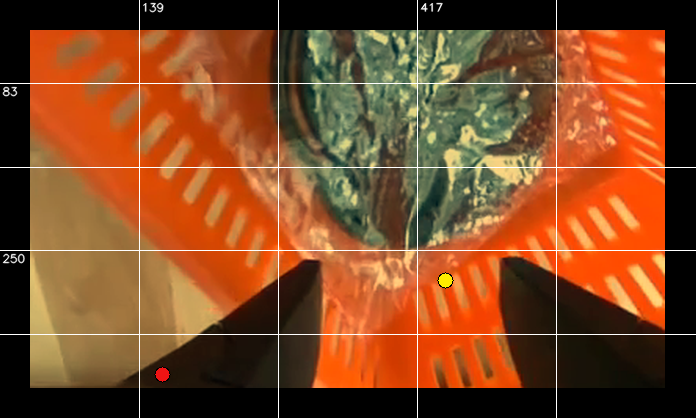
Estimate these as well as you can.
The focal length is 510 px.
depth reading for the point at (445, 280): 169mm
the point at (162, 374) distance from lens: 62mm
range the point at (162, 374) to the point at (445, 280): 121mm
